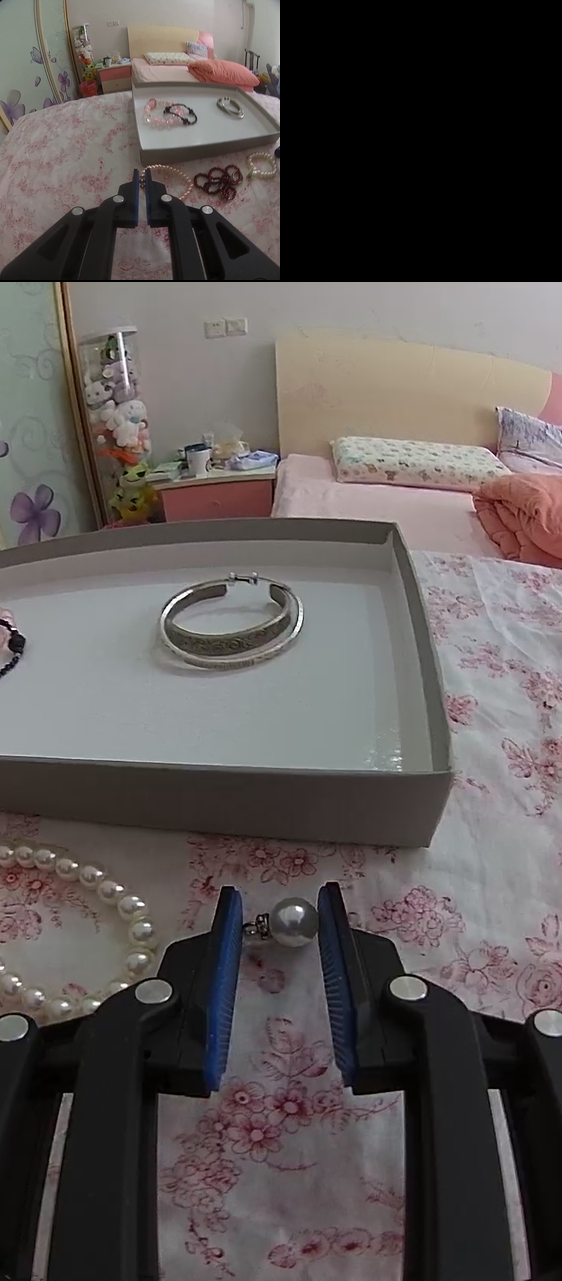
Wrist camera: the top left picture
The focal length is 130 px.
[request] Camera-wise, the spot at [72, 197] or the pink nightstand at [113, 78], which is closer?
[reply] The spot at [72, 197].
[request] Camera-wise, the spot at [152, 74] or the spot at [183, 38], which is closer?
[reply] The spot at [152, 74].
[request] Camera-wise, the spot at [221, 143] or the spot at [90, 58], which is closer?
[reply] The spot at [221, 143].
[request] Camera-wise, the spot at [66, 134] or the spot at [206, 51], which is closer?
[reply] The spot at [66, 134].
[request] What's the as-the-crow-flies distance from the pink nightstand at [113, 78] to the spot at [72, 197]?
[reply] 6.1 feet.
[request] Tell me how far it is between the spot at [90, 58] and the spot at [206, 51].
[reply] 6.2 feet.
